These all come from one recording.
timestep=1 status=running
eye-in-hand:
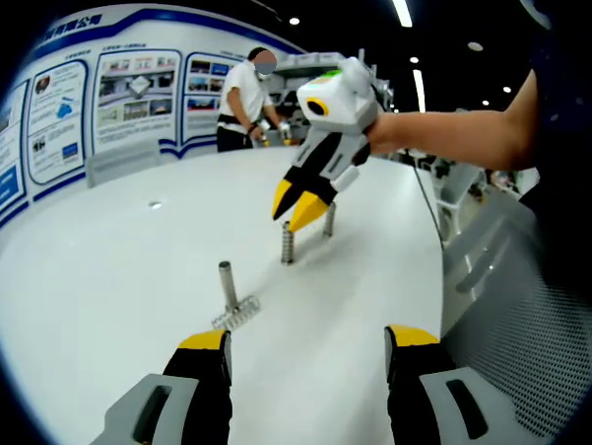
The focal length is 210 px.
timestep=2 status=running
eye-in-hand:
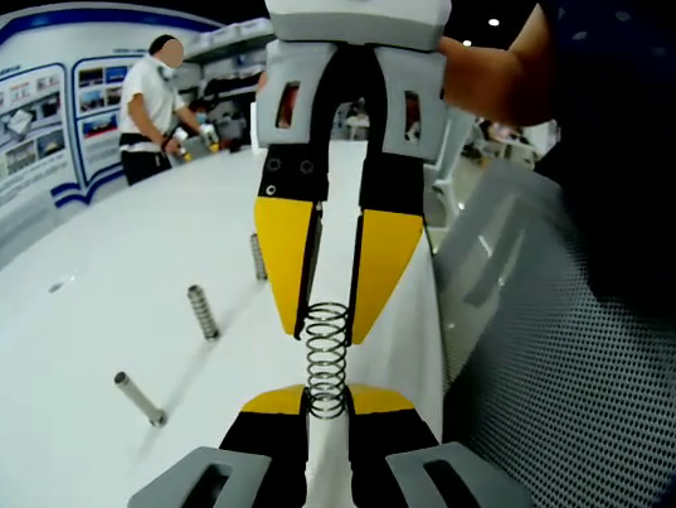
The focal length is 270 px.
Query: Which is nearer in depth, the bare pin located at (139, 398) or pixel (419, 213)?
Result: pixel (419, 213)
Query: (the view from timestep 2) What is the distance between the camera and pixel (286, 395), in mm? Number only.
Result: 88
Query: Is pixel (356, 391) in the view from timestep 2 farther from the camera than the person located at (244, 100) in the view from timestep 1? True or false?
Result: false
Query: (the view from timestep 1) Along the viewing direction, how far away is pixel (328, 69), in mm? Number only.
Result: 2080
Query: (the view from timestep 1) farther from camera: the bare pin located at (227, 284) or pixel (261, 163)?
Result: pixel (261, 163)
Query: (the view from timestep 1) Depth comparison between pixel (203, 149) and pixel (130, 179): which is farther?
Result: pixel (203, 149)
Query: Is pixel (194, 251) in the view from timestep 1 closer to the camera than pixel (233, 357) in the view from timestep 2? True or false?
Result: false
